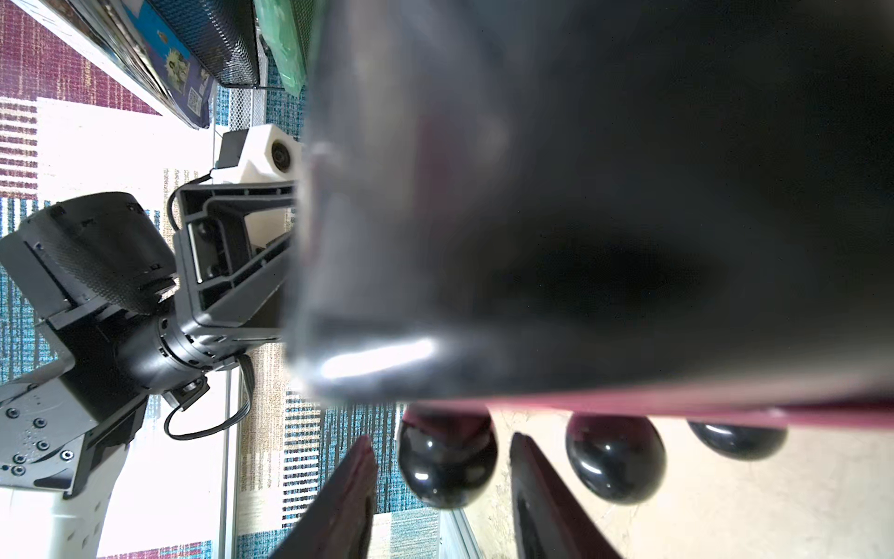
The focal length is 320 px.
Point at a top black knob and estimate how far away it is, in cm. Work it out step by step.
Pixel: (448, 464)
Opposite edges: (398, 454), (496, 464)
Span in the image = sqrt((496 - 398)^2 + (464 - 454)^2) = 99 px
Physical span: about 2.8 cm
Depth = focal length * physical span / span in the image = 320 * 2.8 / 99 = 9.1 cm
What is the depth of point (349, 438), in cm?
62.0
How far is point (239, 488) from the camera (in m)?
0.572
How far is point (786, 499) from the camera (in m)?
0.135
